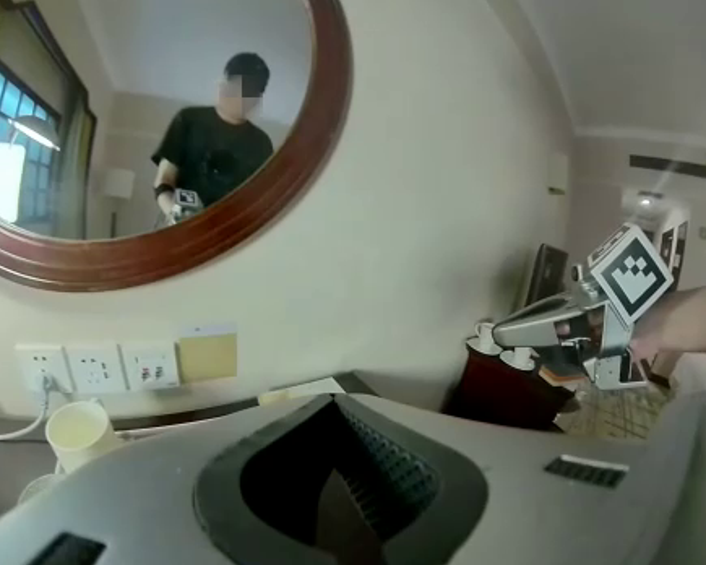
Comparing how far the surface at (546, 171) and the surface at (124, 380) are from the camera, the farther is the surface at (546, 171).
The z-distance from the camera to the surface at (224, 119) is 297 mm.
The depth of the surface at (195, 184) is 298 mm.
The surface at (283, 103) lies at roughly 342 mm from the camera.
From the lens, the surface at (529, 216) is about 1294 mm away.
